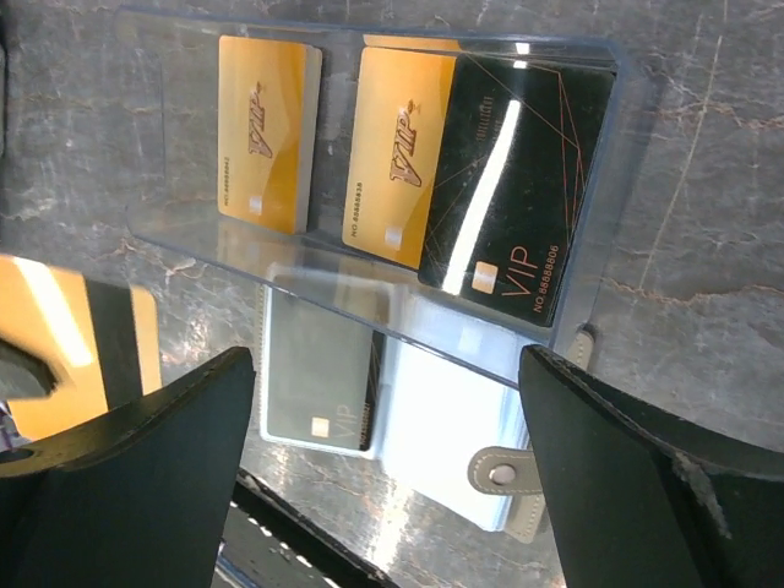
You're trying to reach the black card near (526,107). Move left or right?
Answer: From what I can see, right.
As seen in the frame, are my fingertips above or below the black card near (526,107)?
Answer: In the frame, the fingertips are below the black card near (526,107).
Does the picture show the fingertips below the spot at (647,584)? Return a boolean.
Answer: False.
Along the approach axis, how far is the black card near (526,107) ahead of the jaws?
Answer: Approx. 3.3 inches.
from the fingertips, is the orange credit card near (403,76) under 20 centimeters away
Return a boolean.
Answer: true
